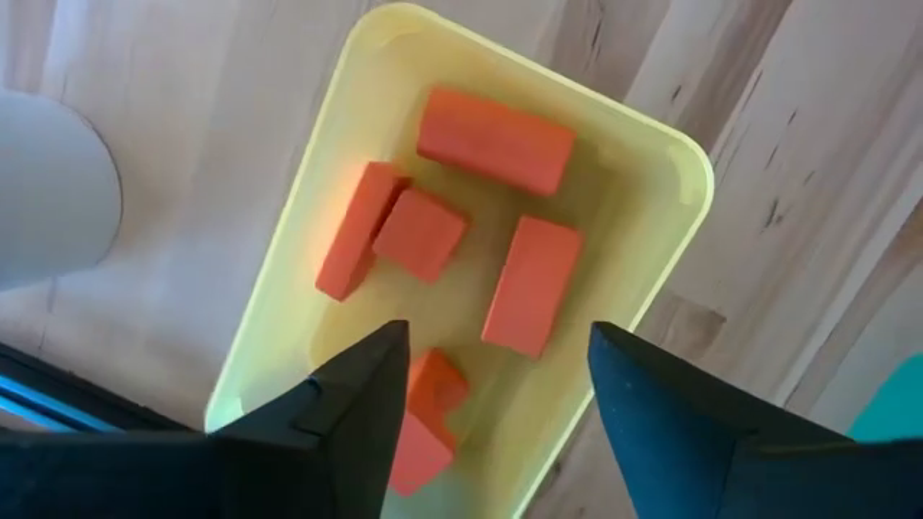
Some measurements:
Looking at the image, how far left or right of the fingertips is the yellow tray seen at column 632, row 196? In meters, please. 0.065 meters to the right to line up with the yellow tray seen at column 632, row 196.
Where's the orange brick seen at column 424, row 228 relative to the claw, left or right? Left, that's it.
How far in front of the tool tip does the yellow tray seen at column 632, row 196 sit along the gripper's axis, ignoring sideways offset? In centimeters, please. 11.2 centimeters or so.
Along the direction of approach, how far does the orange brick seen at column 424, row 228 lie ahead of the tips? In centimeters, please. Still 8.5 centimeters.
